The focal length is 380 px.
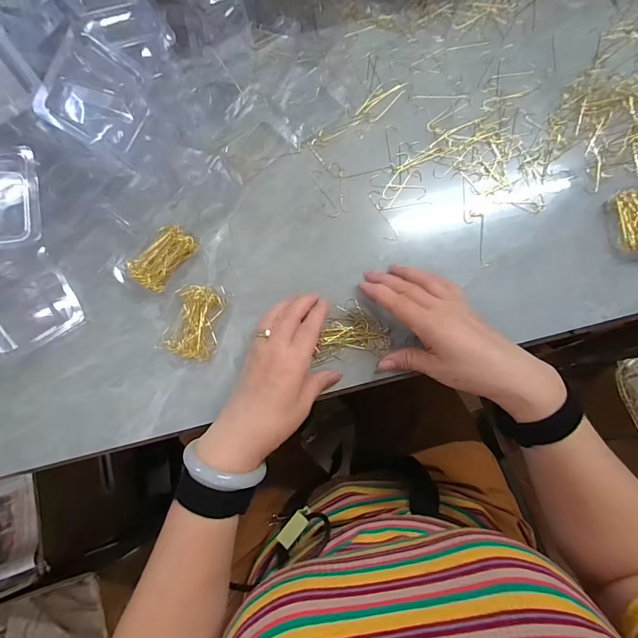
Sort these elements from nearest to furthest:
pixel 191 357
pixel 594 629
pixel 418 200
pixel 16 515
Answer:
pixel 594 629 → pixel 191 357 → pixel 418 200 → pixel 16 515

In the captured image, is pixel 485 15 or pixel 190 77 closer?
pixel 190 77

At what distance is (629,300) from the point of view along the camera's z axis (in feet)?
1.320

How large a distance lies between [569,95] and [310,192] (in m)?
0.341

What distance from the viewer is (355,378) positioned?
0.374 meters

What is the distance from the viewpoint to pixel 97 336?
1.304 feet

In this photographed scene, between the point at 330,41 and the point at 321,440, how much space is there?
0.913 meters

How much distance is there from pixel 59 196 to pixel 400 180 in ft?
1.212

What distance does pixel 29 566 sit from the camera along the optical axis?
0.644 m

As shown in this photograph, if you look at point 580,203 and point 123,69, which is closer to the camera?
point 123,69

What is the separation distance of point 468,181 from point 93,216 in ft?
1.377

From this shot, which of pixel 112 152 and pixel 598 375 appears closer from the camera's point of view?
pixel 112 152

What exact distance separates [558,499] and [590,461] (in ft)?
0.159

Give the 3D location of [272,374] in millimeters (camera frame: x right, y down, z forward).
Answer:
(-39, 46, 315)

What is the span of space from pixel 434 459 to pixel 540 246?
0.334 meters

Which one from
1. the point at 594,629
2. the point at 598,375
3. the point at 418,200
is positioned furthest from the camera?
the point at 598,375

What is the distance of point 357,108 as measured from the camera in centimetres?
45.7

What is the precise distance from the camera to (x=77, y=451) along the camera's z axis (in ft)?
1.174

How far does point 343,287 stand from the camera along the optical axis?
1.320ft

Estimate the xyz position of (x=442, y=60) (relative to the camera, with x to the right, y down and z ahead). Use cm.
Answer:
(15.7, -32.7, 47.9)

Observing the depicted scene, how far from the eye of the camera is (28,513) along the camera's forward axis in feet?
2.241

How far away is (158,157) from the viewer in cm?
42.6

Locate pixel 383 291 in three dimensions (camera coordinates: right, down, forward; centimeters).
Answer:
(6.0, -2.6, 35.1)
